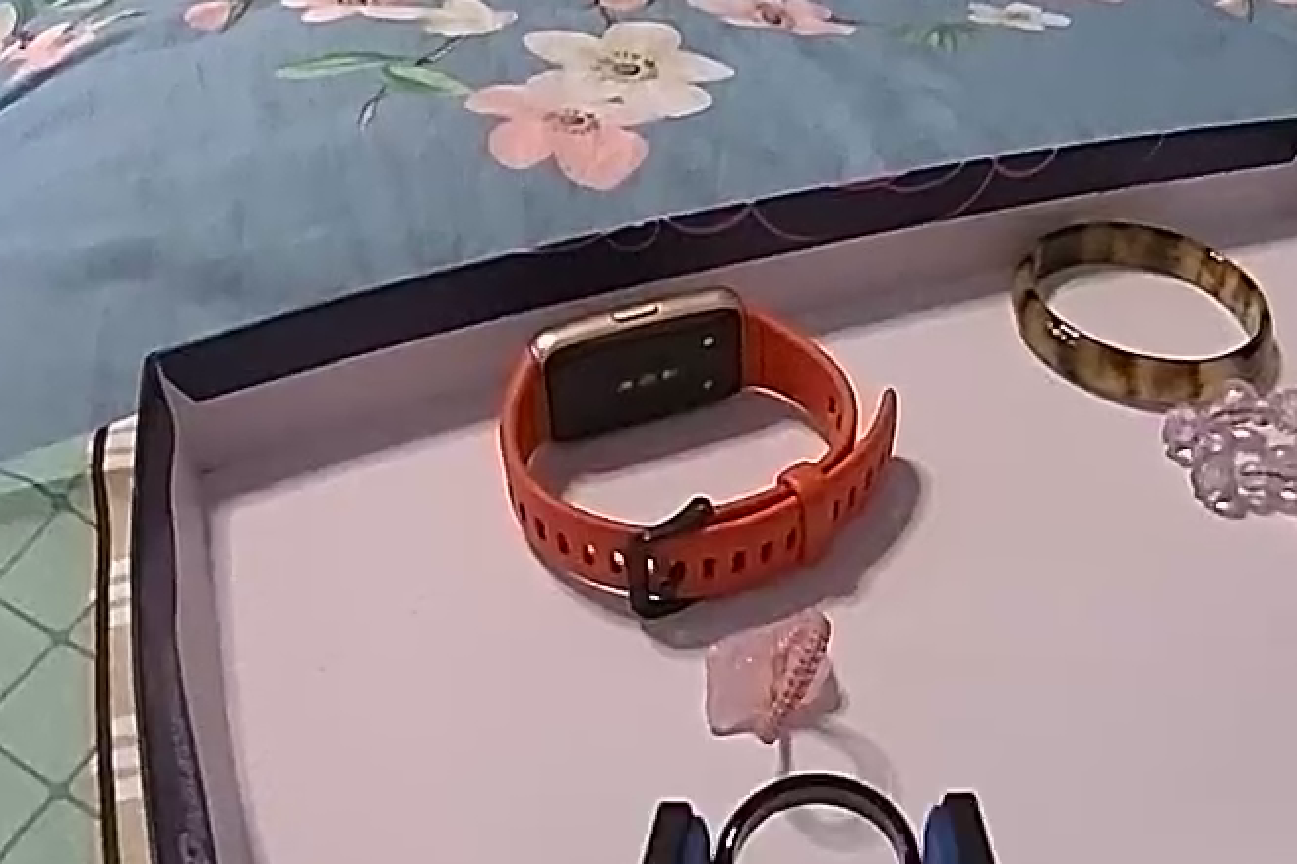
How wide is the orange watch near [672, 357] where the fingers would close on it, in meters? 0.068 m
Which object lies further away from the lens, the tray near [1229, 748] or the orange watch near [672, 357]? the orange watch
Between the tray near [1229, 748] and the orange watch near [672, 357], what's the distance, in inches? 5.0 in
